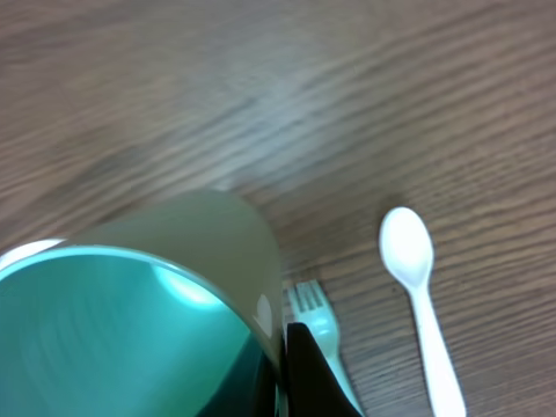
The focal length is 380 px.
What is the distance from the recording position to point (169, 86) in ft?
0.833

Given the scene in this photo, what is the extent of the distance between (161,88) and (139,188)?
70mm

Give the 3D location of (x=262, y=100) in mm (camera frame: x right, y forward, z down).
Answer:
(-10, 252, -73)

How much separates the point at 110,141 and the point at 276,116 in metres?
0.116

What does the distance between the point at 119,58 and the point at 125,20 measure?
0.084ft

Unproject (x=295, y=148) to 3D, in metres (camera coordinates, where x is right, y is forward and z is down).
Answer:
(0.012, 0.254, -0.040)

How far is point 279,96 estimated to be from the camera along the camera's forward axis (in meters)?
0.252

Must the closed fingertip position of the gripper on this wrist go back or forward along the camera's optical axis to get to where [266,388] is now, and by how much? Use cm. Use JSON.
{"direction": "back", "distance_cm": 2.6}

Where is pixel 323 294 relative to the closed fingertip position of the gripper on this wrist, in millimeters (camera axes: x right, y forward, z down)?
(33, 168, 26)

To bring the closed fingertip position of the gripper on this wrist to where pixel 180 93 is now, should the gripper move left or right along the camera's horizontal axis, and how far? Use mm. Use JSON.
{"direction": "left", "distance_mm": 66}

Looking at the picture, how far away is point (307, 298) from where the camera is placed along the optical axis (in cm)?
26.2

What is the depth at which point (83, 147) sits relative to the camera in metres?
0.260

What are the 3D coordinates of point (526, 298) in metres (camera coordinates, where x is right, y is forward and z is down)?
(0.171, 0.257, 0.062)

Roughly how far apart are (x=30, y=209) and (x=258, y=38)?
0.200 m

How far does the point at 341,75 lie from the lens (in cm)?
24.9

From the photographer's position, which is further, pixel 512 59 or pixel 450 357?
pixel 450 357

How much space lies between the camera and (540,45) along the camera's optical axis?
24.2 centimetres

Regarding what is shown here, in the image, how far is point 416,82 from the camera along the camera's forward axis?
0.810 ft

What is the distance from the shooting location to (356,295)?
26.2cm

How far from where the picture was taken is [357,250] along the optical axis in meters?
0.259

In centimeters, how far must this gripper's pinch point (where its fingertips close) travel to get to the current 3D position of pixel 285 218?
16.7

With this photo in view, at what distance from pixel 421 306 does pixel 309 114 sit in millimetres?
149

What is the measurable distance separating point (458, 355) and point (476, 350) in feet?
0.043
